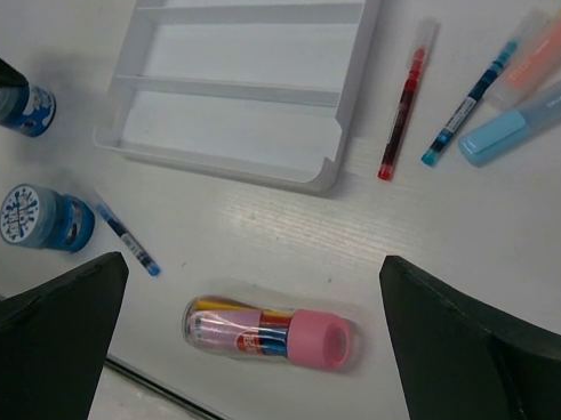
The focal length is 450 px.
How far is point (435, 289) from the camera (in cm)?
10.8
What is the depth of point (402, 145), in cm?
36.4
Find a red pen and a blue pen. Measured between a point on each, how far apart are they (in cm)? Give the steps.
Red pen: at (430, 26), depth ≈ 37.4 cm
Blue pen: at (534, 22), depth ≈ 33.9 cm
Offset in the image plane ≈ 6.8 cm
Depth offset = 37.4 − 33.9 = 3.5 cm
Distance = √(offset in the image plane² + depth offset²) = √(6.8² + 3.5²) = 7.6 cm
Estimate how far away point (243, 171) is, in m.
0.398
